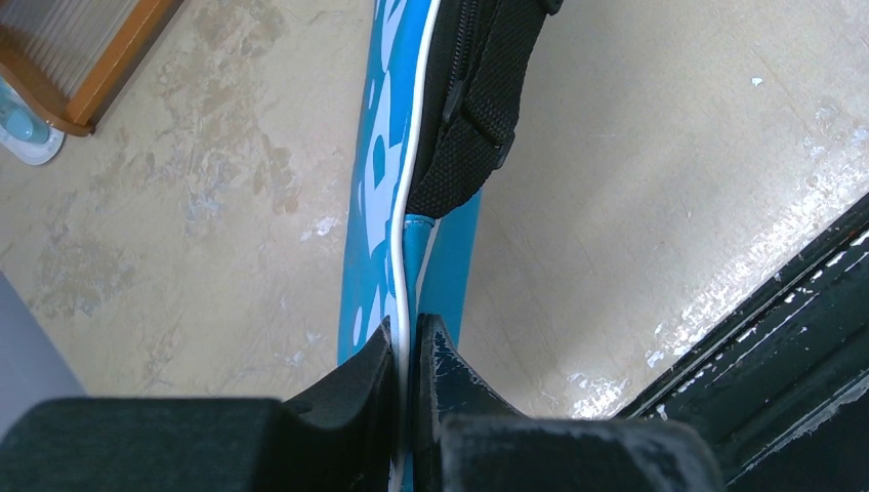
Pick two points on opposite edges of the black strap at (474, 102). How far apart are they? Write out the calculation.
Actual size: about 2.1 cm
Edge pixels: (450, 93), (517, 118)
Size in pixels = sqrt((517 - 450)^2 + (118 - 93)^2) = 72 px
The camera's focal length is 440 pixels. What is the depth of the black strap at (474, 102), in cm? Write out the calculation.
Depth = focal length * actual size / size in pixels = 440 * 2.1 / 72 = 12.8 cm
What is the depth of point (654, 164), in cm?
30.5
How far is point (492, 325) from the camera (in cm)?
32.9
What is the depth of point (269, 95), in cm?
37.8
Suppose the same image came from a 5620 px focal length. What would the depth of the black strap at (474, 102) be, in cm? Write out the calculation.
Depth = focal length * actual size / size in pixels = 5620 * 2.1 / 72 = 163.9 cm
